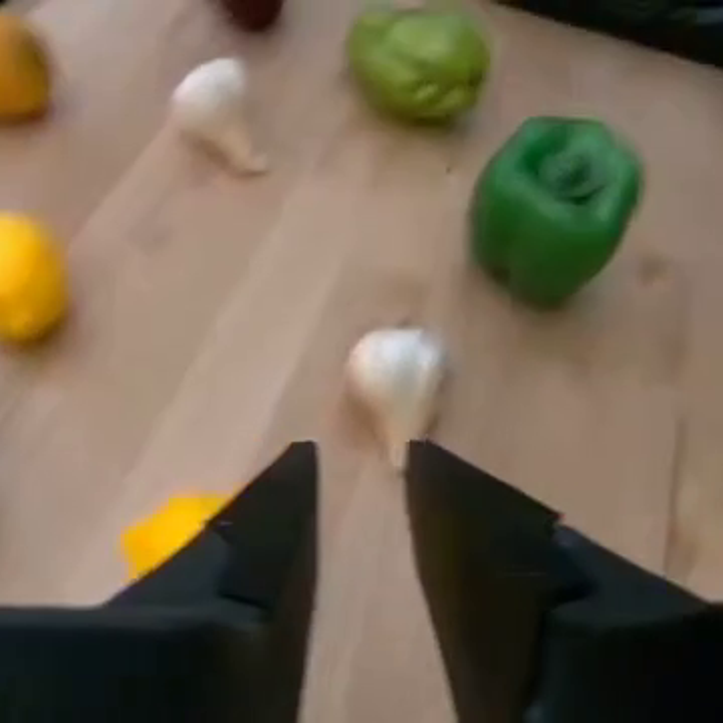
### Out of reach or not: with a 9.7 cm straight-line reach from the fingertips, is the yellow lemon out of reach?
yes

### Taking the white garlic bulb as the reference point, is the yellow lemon to the right or to the left in the picture?
left

### Taking the yellow lemon as the starting point, is the white garlic bulb up or down in the frame?
up

